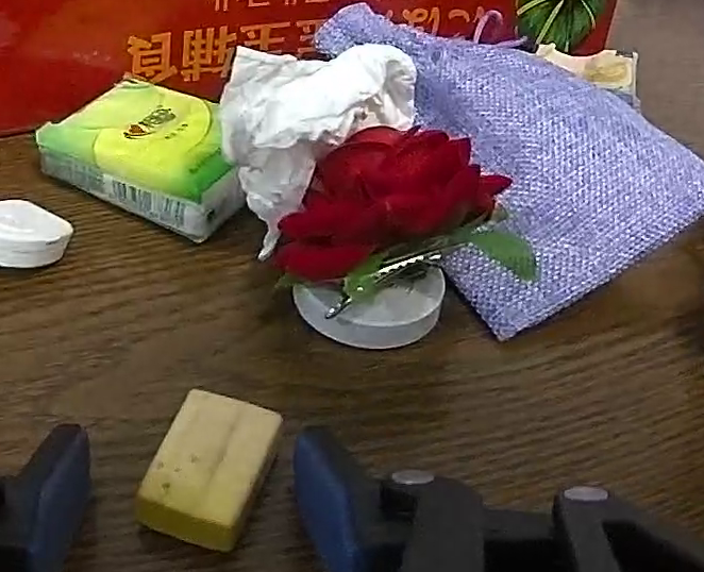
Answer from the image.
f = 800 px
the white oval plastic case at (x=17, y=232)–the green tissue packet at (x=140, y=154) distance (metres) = 0.046
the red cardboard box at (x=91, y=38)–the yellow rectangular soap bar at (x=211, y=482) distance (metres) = 0.171
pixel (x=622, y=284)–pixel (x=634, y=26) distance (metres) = 0.268
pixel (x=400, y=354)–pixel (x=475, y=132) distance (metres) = 0.082
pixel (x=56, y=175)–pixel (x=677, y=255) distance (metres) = 0.212
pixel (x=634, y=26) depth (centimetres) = 44.7
